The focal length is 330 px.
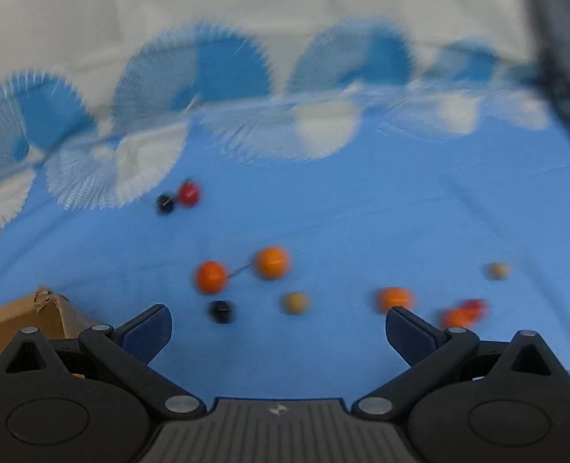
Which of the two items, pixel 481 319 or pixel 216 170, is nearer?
pixel 481 319

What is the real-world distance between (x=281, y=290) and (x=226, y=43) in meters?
0.37

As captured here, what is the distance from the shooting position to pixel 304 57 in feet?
1.64

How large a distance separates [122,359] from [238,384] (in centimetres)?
28.5

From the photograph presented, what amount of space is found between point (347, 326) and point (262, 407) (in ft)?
1.06

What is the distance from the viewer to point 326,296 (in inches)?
15.07

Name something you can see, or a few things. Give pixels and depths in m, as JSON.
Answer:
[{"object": "blue bed sheet", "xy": [334, 216], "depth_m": 0.437}]

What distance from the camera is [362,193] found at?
459 millimetres

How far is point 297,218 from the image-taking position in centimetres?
43.2

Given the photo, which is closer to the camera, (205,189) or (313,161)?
(205,189)

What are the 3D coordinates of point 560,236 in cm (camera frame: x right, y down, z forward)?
(50.4, 1.0, 44.5)

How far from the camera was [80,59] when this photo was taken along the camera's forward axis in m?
0.36

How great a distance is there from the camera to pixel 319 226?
0.43m

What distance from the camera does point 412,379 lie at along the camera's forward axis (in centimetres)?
6.9

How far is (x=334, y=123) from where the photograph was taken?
0.52 meters

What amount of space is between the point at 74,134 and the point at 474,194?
66.7cm

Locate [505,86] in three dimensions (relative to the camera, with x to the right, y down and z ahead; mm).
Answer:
(578, -377, 655)

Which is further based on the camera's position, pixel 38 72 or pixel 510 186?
pixel 510 186
